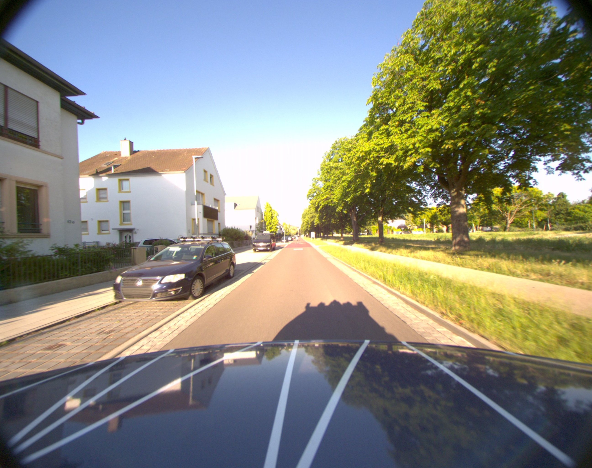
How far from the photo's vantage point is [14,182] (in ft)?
21.7

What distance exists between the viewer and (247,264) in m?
12.7

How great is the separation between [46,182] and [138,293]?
7.15 meters

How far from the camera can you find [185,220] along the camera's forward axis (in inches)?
729

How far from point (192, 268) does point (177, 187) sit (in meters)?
16.9

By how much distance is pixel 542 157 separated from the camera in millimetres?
10128

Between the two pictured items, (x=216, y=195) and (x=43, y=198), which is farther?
(x=216, y=195)

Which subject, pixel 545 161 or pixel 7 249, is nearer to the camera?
pixel 7 249

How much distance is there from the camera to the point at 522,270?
19.2 feet

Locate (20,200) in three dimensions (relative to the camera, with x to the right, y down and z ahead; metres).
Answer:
(-10.20, -1.30, 7.68)

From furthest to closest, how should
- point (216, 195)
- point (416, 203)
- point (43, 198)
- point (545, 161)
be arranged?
point (216, 195) > point (416, 203) > point (545, 161) > point (43, 198)

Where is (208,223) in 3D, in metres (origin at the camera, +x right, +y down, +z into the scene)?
(-9.02, -1.27, 21.24)

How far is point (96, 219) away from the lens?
1857 centimetres

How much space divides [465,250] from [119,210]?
83.1ft

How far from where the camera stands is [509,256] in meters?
7.19

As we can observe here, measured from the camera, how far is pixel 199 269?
564 cm

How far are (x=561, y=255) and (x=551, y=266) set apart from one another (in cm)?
199

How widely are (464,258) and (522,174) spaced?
537 cm

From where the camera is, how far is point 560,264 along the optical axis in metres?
5.52

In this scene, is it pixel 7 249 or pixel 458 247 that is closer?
pixel 7 249

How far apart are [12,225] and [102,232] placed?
49.0 ft

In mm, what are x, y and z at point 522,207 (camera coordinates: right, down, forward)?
(44397, -5747, 40947)

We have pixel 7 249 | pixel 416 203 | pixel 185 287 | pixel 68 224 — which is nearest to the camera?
pixel 185 287
